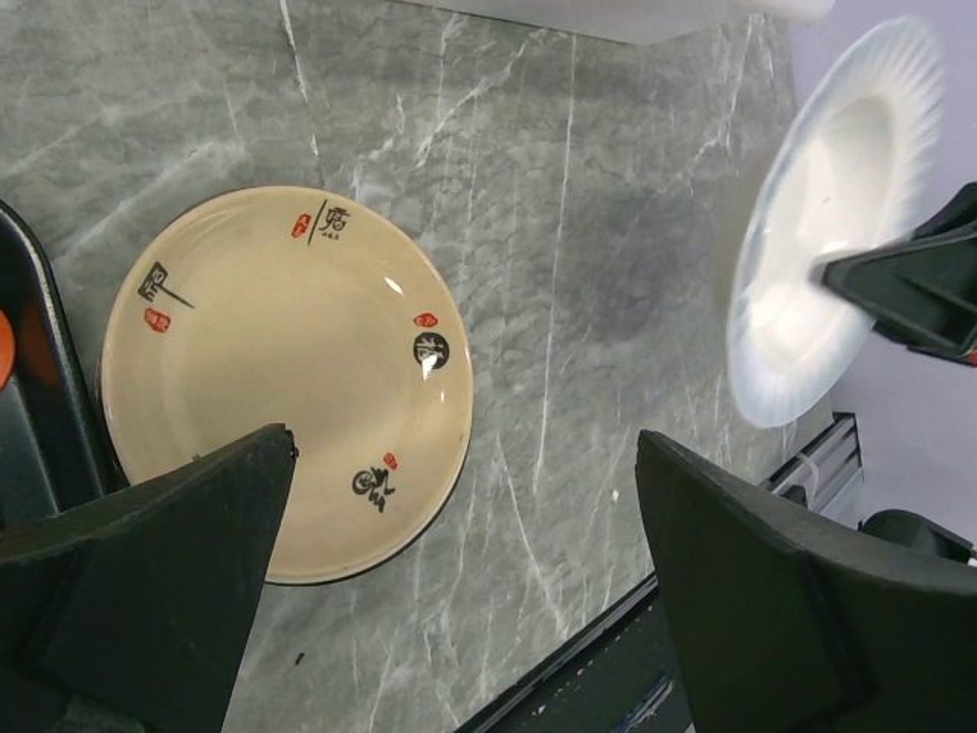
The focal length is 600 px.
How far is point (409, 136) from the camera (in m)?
0.31
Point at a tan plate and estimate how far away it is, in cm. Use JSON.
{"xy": [280, 306], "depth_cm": 24.2}
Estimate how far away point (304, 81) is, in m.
0.27
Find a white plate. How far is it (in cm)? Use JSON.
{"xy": [843, 187], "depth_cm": 31.1}
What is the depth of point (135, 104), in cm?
22.8
